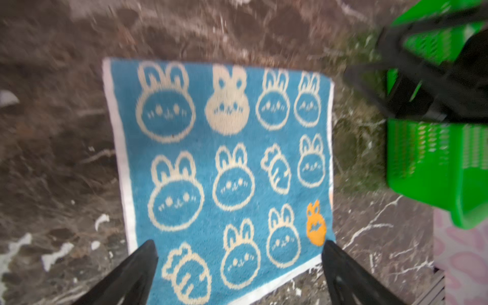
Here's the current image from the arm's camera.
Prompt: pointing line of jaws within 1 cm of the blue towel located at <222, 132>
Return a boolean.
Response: False

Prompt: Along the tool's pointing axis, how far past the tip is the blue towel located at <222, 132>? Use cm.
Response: 11.1 cm

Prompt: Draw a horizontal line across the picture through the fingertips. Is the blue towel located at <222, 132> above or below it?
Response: Above

